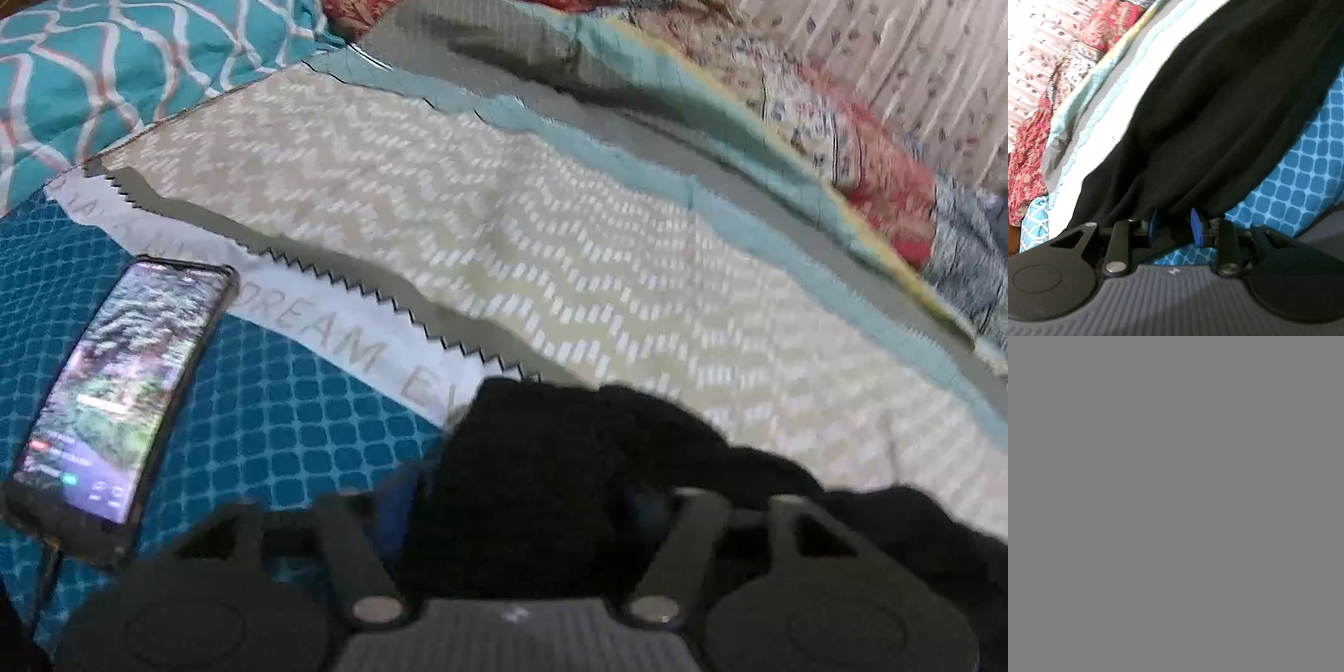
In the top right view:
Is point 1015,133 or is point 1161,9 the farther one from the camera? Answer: Of point 1015,133 and point 1161,9, the more distant from the viewpoint is point 1015,133.
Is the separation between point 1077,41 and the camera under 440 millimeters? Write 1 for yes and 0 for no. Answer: 0
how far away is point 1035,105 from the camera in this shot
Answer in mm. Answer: Looking through the camera, point 1035,105 is about 1158 millimeters away.
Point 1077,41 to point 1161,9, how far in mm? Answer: The 3D distance between point 1077,41 and point 1161,9 comes to 570 millimeters.
